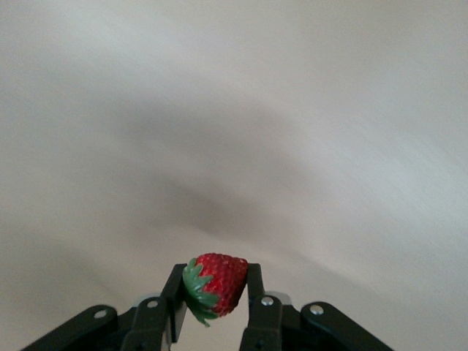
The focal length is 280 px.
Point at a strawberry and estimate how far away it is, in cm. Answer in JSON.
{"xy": [215, 277], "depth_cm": 13.3}
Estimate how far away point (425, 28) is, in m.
0.190
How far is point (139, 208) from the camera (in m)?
0.242
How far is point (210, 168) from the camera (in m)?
0.227
